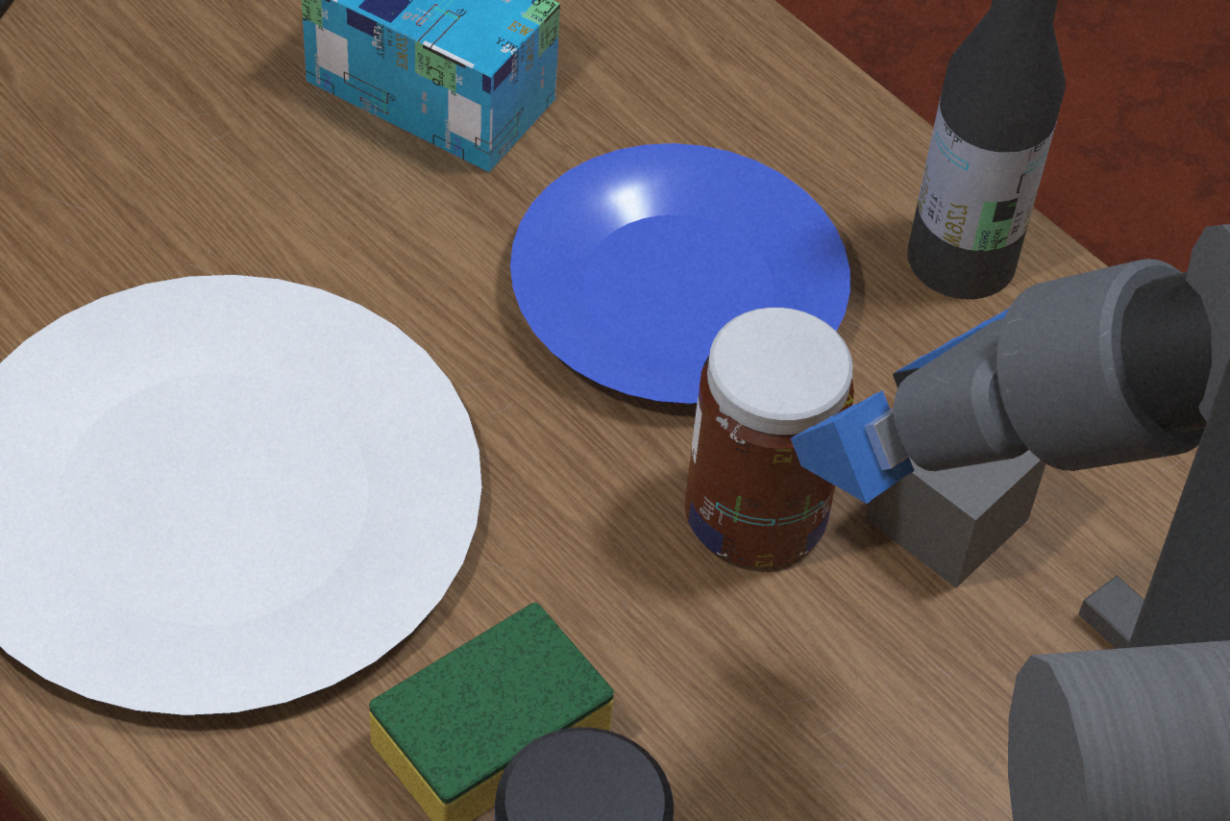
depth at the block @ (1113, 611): 1.23 m.
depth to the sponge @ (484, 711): 1.15 m.
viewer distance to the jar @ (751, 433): 1.17 m.
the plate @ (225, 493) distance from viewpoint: 1.26 m.
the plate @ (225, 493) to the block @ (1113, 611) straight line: 0.44 m.
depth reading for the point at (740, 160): 1.39 m.
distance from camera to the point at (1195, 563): 0.71 m.
